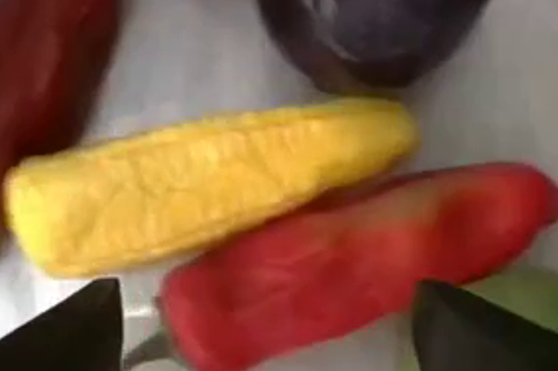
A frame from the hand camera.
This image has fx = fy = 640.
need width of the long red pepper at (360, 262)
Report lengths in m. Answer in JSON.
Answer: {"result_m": 0.034}
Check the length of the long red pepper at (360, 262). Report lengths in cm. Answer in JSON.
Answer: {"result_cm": 11.0}
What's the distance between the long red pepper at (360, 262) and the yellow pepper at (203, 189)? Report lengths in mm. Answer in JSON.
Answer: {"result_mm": 44}
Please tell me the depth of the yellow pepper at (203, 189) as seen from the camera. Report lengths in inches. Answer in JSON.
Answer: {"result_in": 6.4}
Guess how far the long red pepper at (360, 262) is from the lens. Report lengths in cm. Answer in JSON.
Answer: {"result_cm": 16.1}
